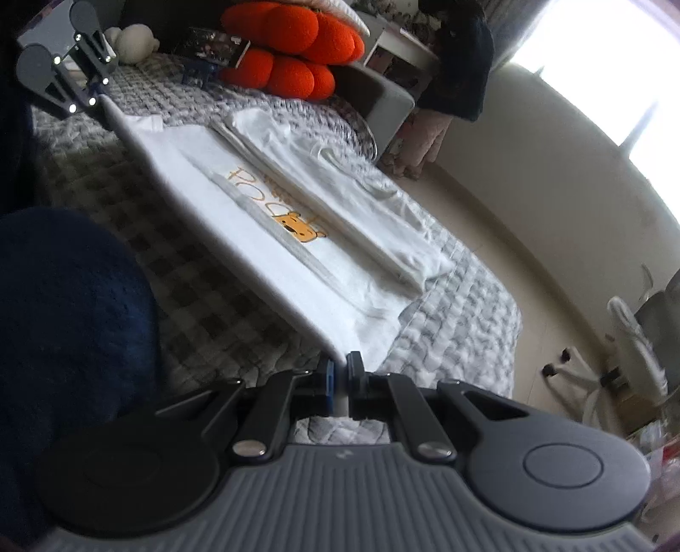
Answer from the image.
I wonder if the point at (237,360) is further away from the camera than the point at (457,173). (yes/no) no
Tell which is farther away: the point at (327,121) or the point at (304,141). the point at (327,121)
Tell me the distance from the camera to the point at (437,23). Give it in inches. 55.4 inches
